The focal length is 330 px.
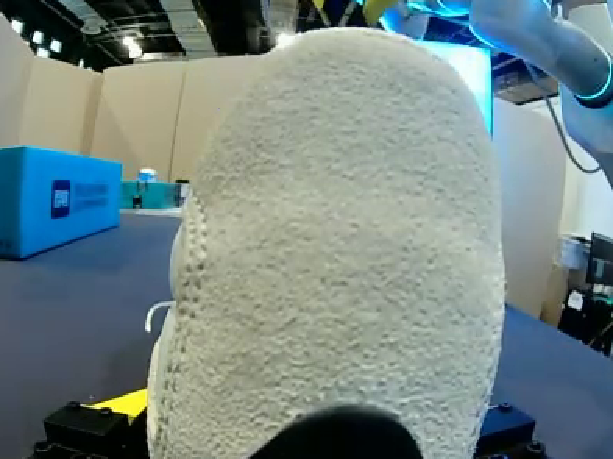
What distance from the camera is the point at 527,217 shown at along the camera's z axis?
226.4 cm

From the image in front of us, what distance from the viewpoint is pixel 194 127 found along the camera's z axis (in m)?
2.304

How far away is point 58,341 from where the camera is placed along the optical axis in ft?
0.505

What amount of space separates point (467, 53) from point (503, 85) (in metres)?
2.612

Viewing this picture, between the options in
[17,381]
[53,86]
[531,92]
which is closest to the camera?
[17,381]

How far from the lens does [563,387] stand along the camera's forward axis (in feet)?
0.542

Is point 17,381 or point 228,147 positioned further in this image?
point 17,381

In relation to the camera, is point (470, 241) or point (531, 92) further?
point (531, 92)

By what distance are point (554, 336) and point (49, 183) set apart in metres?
0.652

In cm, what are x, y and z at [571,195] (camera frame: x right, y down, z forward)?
(232.7, -37.0, 220.1)

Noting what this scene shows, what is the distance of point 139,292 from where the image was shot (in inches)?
10.51

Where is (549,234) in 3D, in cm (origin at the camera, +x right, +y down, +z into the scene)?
(209.7, -1.7, 228.3)

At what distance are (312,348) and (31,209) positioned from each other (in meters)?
0.436

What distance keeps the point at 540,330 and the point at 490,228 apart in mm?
342

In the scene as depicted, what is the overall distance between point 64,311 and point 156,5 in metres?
5.416

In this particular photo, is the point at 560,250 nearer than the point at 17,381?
No

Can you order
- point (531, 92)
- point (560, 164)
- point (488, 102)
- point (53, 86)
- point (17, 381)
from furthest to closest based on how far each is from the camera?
point (531, 92) → point (560, 164) → point (53, 86) → point (488, 102) → point (17, 381)

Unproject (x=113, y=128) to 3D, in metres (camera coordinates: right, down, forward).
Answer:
(-1.565, -0.872, 2.295)

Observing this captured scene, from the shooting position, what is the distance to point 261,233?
0.053 metres

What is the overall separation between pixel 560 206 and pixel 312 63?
10.296 feet

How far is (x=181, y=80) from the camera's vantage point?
2.271 metres

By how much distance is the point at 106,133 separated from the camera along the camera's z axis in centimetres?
229.6

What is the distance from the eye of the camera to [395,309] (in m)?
0.051
